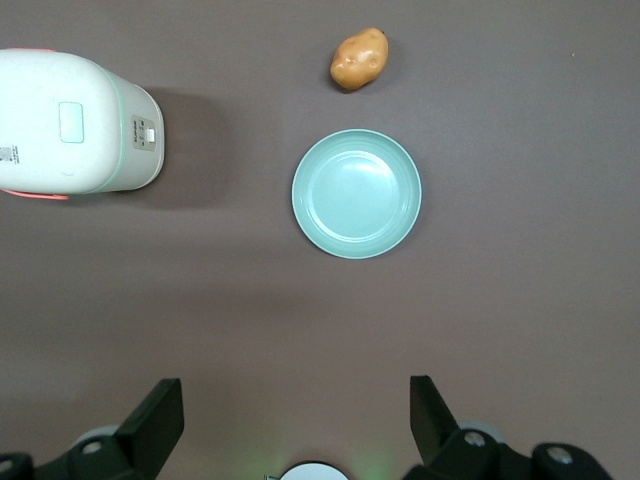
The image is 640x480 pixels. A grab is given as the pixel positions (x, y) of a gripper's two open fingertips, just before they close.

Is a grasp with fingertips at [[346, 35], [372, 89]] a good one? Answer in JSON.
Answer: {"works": true}

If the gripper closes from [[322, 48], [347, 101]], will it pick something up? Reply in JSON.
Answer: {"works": false, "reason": "slips"}

